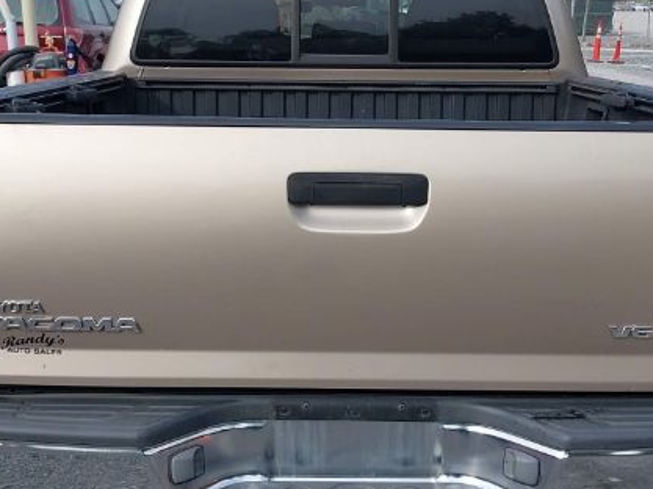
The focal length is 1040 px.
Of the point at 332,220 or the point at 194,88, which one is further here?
the point at 194,88

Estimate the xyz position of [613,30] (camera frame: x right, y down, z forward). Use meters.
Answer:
(11.63, -8.66, 41.76)

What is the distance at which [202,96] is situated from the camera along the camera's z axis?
14.4 ft

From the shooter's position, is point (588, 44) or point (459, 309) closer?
point (459, 309)

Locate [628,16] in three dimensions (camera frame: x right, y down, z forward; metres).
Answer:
(15.81, -11.90, 53.77)

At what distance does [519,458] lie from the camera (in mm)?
2527

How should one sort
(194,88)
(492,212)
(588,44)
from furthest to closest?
1. (588,44)
2. (194,88)
3. (492,212)

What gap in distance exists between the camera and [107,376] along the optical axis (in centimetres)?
259

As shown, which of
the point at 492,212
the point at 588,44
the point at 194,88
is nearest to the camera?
the point at 492,212

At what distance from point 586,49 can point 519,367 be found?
104 ft

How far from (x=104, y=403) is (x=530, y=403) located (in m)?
1.05

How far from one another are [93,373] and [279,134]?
0.75 m

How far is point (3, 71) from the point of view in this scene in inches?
245

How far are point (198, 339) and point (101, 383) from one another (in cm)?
27

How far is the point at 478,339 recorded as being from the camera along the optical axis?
2.56m

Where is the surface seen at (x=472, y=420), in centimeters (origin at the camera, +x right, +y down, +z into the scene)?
(35, 42, 256)

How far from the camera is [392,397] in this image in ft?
8.56

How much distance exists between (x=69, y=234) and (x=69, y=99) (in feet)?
4.37

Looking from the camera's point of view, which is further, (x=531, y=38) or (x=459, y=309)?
(x=531, y=38)

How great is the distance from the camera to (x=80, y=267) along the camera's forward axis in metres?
2.50

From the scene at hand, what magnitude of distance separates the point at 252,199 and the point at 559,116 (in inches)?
90.1

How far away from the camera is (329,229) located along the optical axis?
249 centimetres

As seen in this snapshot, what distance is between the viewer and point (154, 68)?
441cm
